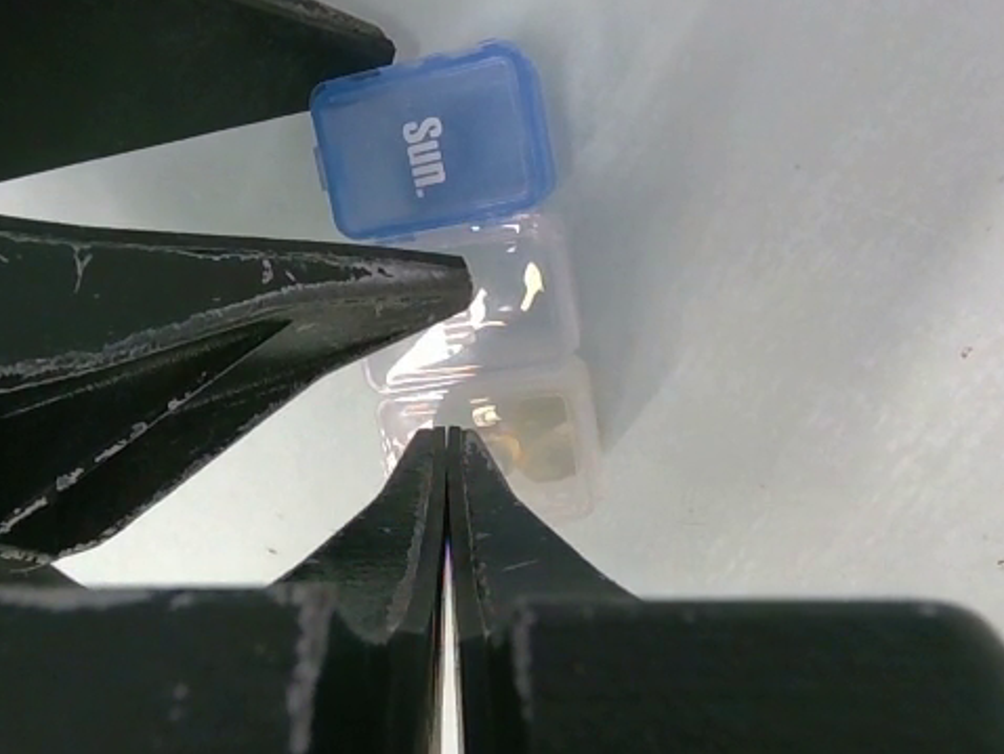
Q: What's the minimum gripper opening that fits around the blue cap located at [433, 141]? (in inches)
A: 1.1 in
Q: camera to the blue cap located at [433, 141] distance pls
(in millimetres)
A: 142 mm
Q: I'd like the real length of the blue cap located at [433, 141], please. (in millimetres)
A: 41 mm
